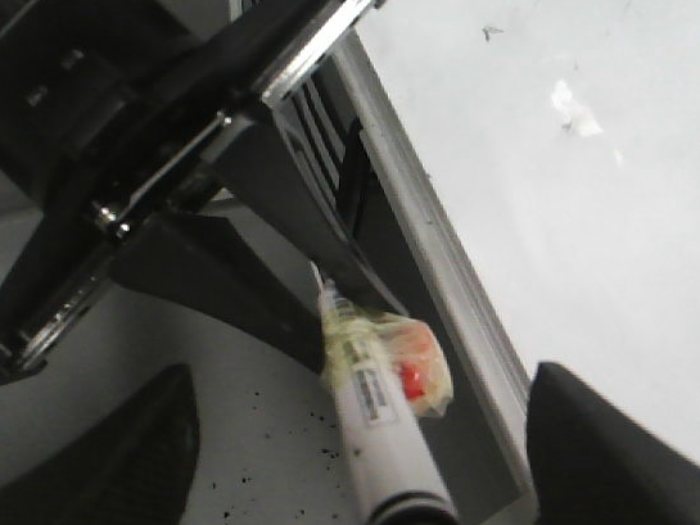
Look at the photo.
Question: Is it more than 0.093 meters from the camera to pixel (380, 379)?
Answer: yes

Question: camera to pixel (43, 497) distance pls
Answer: 0.073 meters

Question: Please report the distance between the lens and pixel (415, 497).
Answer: 0.091 meters

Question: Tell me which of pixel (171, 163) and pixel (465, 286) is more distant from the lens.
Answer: pixel (465, 286)

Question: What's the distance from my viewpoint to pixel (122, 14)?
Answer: 0.160 meters

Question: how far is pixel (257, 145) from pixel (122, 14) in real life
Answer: 0.047 meters

